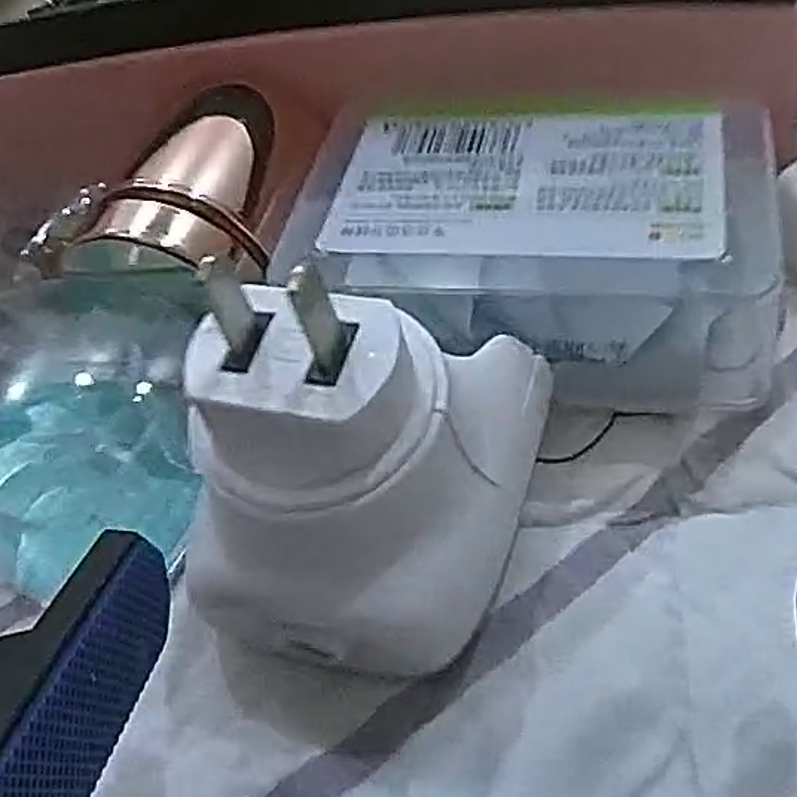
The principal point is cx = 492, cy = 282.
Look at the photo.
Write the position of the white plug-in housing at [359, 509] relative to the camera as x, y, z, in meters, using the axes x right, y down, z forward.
(-0.015, 0.027, 0.117)
